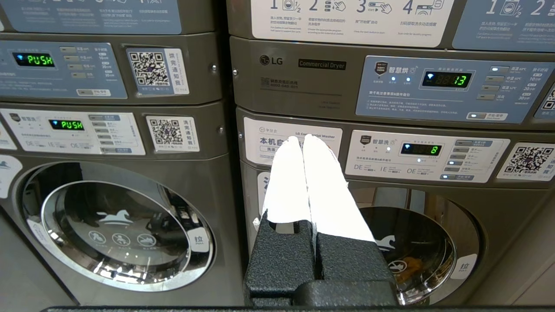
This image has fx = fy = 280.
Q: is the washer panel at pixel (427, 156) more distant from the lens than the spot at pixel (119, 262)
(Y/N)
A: N.
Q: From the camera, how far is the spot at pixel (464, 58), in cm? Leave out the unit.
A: 43
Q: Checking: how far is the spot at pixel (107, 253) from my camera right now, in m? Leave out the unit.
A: 0.88
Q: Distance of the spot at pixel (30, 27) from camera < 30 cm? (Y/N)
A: N.
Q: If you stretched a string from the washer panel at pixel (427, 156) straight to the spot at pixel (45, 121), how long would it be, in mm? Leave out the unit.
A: 774
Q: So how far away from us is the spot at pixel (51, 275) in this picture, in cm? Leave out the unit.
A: 105
